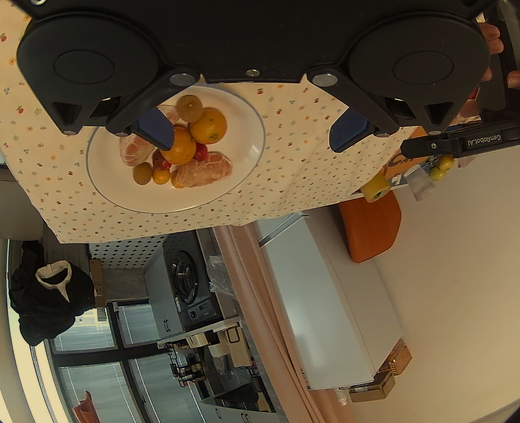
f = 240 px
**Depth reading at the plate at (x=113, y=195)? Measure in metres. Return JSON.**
{"answer_m": 0.264}

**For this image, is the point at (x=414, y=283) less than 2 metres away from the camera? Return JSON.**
{"answer": true}

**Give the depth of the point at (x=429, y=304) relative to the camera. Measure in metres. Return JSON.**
{"answer_m": 1.053}

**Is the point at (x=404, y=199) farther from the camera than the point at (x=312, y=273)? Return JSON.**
{"answer": true}

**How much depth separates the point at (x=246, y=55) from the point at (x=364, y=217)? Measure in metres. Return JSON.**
{"answer_m": 1.139}

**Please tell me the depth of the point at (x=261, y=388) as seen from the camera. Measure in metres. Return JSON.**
{"answer_m": 1.314}

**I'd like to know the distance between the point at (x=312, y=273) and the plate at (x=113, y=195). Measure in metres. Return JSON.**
{"answer_m": 0.965}

